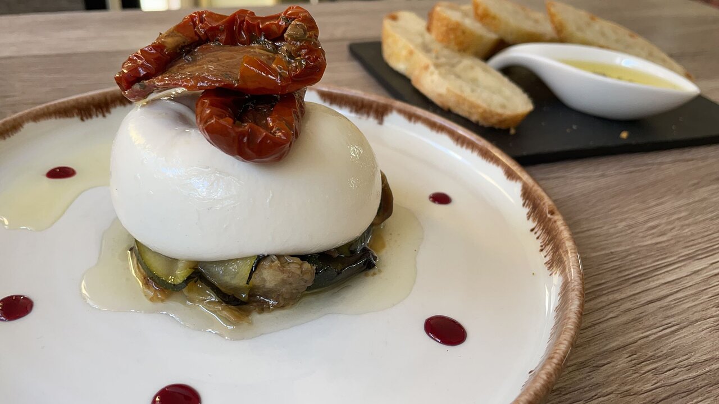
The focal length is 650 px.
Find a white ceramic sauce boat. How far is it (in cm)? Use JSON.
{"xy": [597, 85], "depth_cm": 36.8}
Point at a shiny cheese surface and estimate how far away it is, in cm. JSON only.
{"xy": [239, 192], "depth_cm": 21.6}
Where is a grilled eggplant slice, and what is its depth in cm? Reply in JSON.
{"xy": [338, 266], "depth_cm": 23.8}
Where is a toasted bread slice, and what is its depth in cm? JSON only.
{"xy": [451, 74], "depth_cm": 39.3}
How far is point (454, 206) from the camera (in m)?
0.281
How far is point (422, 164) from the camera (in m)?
0.304
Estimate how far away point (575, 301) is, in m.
0.214
